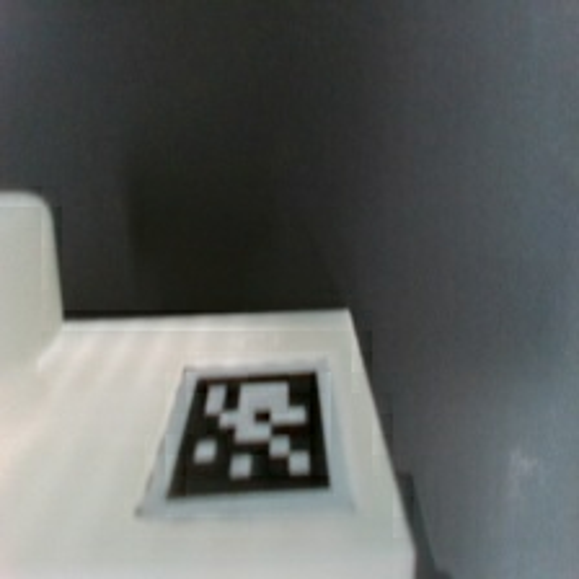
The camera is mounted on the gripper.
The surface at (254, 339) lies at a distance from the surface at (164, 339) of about 0.017 m.
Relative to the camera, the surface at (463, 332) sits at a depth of 0.085 m.
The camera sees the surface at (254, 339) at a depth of 0.078 m.
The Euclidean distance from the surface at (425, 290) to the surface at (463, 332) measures 0.010 m.
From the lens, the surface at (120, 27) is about 0.074 m away.
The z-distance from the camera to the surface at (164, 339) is 0.078 m.
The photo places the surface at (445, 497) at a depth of 0.092 m.
